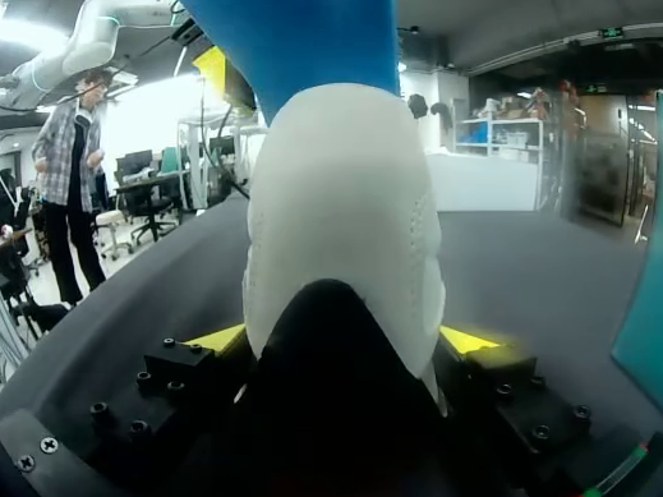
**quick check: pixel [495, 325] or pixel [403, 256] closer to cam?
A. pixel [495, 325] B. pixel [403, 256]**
B.

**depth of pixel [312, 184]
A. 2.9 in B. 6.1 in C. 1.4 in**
A.

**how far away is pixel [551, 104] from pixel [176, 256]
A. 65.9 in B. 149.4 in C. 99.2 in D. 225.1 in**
B.

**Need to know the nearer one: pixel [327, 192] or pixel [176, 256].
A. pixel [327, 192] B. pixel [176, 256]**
A.

